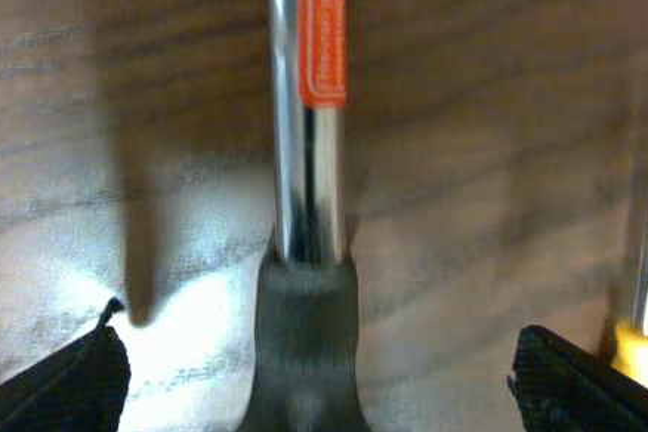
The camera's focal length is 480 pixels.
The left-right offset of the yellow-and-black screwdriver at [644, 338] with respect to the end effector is 71 millimetres right.
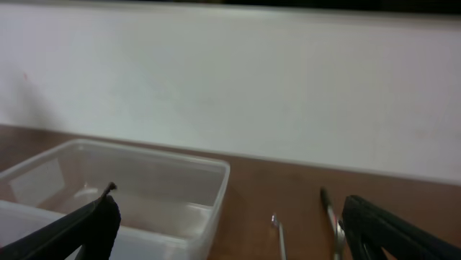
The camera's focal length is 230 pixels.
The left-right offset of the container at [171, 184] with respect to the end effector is 107 millimetres left.
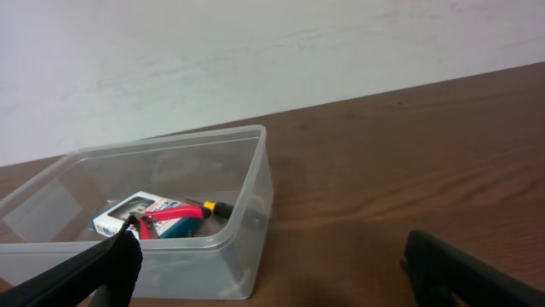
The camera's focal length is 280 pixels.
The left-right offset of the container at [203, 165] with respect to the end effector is 101 millimetres left.
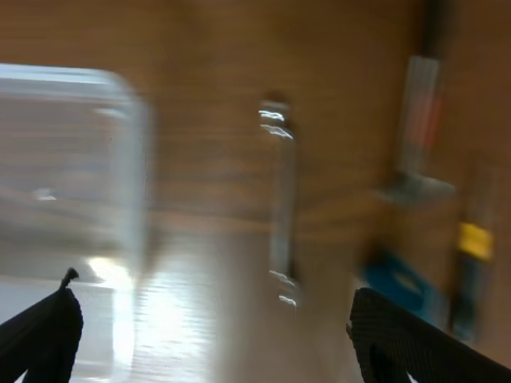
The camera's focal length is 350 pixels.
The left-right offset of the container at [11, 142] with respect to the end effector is 165 millimetres left.
